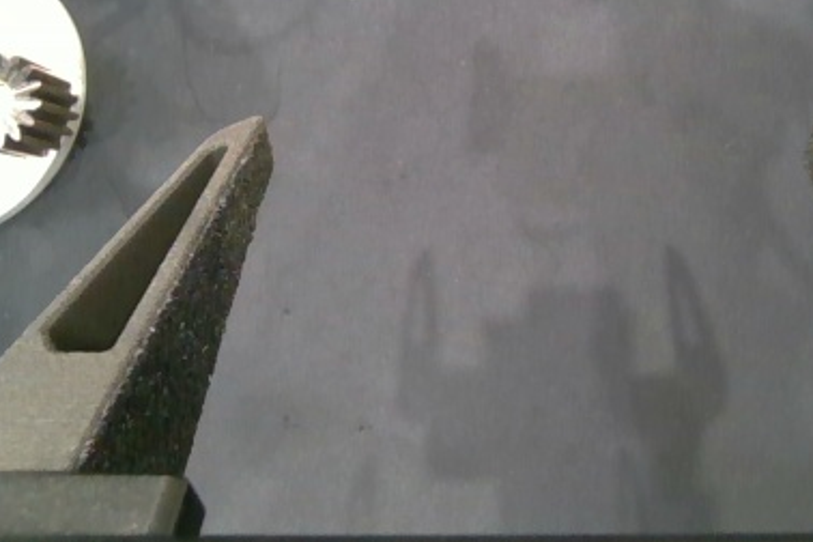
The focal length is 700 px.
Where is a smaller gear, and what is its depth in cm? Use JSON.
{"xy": [13, 106], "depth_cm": 29.1}
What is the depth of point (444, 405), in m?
0.288
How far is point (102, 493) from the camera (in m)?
0.062
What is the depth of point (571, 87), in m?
0.303
